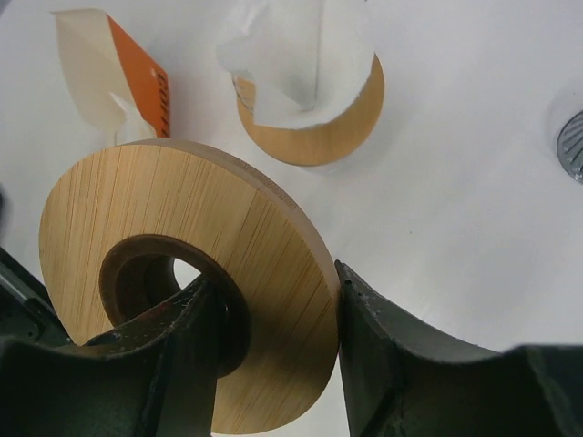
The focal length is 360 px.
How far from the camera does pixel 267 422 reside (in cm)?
13.4

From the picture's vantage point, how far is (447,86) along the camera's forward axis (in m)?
0.409

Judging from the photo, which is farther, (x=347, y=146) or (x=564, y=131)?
(x=564, y=131)

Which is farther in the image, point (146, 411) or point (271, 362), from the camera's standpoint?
point (271, 362)

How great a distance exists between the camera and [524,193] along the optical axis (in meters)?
0.391

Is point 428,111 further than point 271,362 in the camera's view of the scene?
Yes

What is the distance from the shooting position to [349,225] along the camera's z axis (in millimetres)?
419

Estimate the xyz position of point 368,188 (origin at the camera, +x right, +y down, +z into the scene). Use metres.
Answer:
(0.090, -0.039, 0.417)

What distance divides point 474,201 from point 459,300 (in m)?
0.112

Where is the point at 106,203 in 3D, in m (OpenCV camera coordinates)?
(-0.062, -0.006, 0.118)

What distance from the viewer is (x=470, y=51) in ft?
1.334

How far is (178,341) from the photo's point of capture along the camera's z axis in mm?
74

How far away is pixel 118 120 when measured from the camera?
1.221 feet

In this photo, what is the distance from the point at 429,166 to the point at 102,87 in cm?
36.0

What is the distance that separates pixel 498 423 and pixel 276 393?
0.322ft

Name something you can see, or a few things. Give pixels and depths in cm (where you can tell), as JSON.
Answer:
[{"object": "round wooden cup", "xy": [328, 137], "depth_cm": 28.3}, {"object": "coffee filter", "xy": [291, 64], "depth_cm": 26.4}, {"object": "wooden ring", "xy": [255, 246]}, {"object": "ribbed metal cup", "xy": [569, 146], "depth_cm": 38.5}, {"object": "orange-edged paper packet", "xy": [141, 78], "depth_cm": 38.5}]

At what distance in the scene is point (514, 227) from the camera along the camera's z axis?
1.282 ft

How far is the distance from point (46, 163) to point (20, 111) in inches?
3.44
